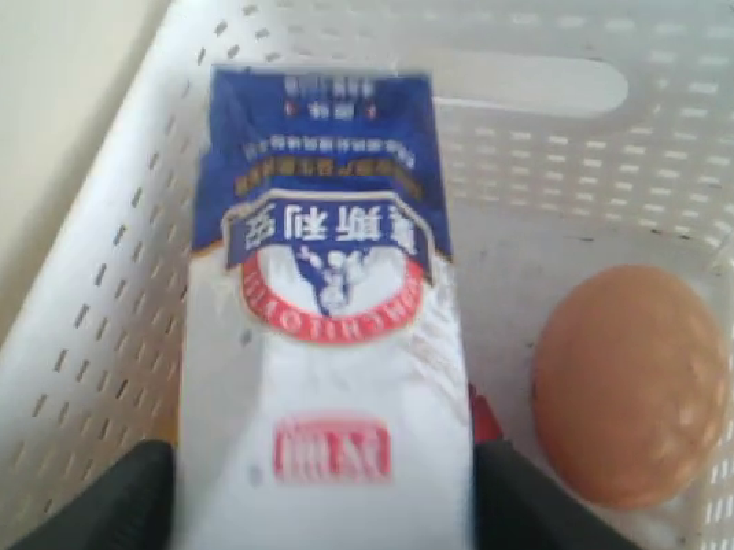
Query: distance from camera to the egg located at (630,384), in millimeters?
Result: 147
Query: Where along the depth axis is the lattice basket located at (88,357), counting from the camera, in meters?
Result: 0.149
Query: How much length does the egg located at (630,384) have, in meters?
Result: 0.057
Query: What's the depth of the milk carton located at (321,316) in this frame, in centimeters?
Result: 10.6
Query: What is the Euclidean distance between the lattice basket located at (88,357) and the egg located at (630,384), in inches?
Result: 4.6
